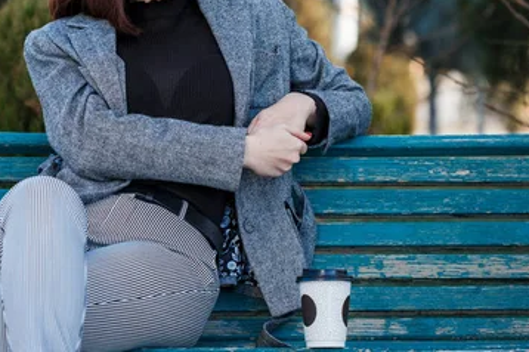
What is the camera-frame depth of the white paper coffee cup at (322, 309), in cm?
291.2
